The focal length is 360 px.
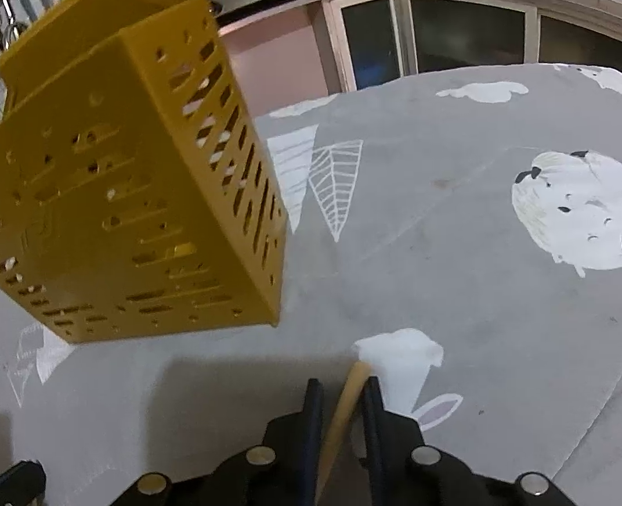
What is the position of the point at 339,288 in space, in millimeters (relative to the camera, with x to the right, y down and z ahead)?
(12, 16, 158)

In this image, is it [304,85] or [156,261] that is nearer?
[156,261]

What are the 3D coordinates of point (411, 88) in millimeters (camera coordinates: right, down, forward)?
(77, -135, 260)

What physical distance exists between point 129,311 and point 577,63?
3.912ft

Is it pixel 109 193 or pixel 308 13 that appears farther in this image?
pixel 308 13

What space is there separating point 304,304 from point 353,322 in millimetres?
25

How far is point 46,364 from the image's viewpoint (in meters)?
0.177

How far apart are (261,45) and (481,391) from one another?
112.6 cm

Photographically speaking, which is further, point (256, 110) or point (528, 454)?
point (256, 110)

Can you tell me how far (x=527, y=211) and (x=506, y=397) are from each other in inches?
3.88

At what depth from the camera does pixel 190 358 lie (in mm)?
154

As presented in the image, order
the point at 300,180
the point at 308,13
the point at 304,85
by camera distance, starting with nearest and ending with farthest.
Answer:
the point at 300,180 < the point at 308,13 < the point at 304,85

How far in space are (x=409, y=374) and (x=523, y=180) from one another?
129 millimetres

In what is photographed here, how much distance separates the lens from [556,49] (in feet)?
2.450

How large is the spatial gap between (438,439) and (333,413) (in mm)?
40

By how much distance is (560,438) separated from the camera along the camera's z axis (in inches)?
3.55

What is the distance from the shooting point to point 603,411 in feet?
0.294

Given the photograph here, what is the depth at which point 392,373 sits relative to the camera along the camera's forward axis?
0.126 m

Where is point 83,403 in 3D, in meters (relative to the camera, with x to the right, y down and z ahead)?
(-0.125, 0.076, 0.152)

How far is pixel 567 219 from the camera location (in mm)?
149

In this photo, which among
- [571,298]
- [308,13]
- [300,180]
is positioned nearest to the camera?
[571,298]

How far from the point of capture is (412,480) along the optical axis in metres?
0.066

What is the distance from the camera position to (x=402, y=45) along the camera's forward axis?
1.193 meters
